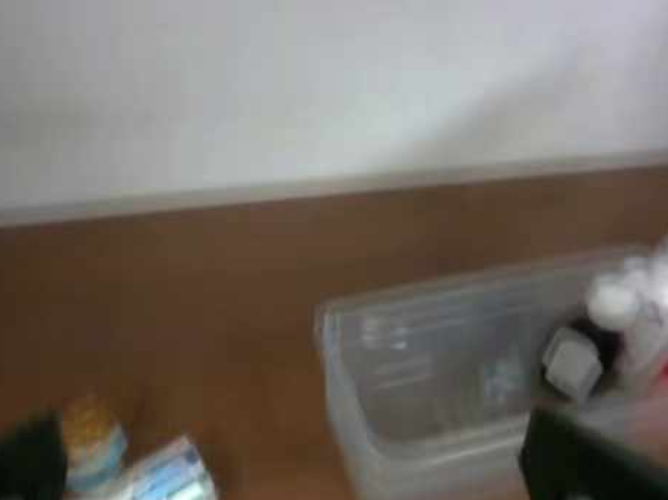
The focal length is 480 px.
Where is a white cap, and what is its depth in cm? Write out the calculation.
Position in the image: (613, 300)
Opposite edges: (603, 326), (621, 280)
Size in pixels = √((621 − 603)² + (326 − 280)²) = 49 px
True size ≈ 3.9 cm
Depth = focal length × true size ÷ size in pixels = 480 × 3.9 ÷ 49 = 38.2 cm
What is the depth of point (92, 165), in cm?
62.4
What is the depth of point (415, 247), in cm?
59.4
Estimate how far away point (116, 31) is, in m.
0.53
